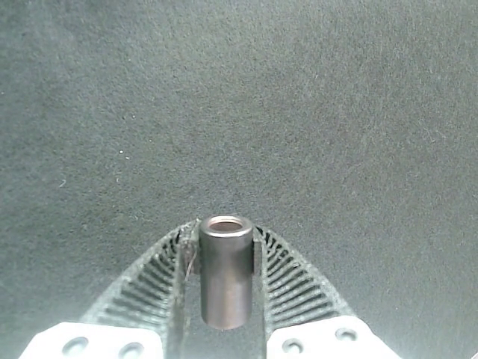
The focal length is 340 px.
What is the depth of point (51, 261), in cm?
15.1
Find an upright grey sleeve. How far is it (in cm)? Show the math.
Position in the image: (225, 277)
Endpoints: (225, 216), (225, 329)
Size in pixels = 329 − 216 = 113 px
Real size ≈ 4.1 cm
Depth = focal length × real size / size in pixels = 340 × 4.1 / 113 = 12.3 cm
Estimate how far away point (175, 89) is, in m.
0.191
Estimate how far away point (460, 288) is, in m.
0.252
